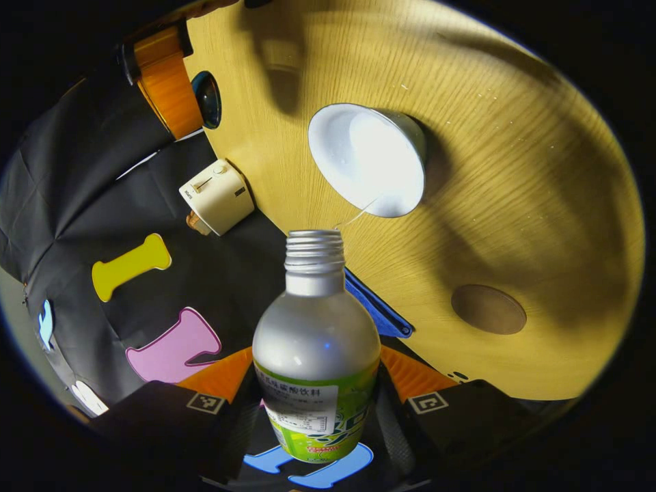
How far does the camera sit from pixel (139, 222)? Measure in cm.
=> 46.7 centimetres.
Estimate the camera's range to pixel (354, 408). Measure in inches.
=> 3.1 inches.
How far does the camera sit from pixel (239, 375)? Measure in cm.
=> 8.4 centimetres.
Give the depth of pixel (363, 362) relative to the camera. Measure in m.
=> 0.084 metres.
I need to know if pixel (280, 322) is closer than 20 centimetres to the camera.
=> Yep.
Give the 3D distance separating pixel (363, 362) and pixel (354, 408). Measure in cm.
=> 3.1 centimetres.
